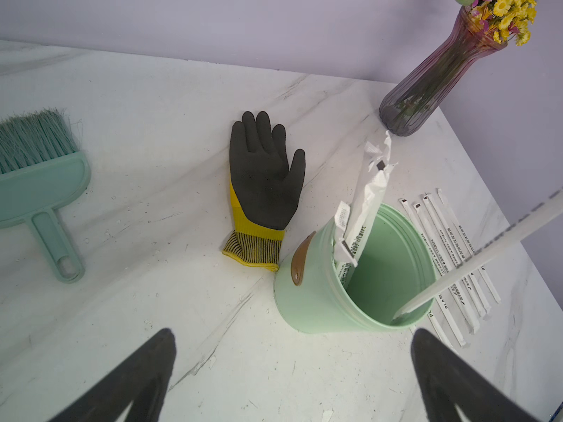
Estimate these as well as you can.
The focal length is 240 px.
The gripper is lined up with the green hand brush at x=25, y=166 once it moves 29.4 centimetres to the left and 1.0 centimetres up.
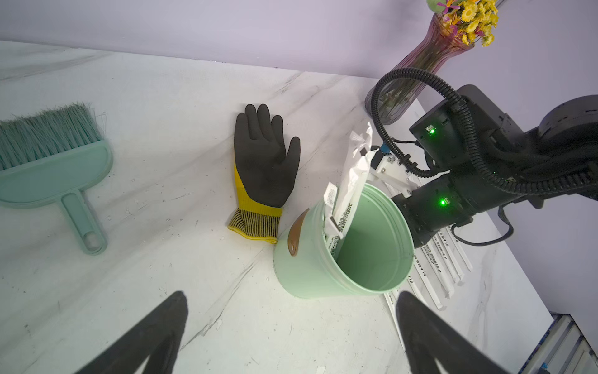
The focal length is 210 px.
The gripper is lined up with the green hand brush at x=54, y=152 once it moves 29.8 centimetres to the left and 0.3 centimetres up.
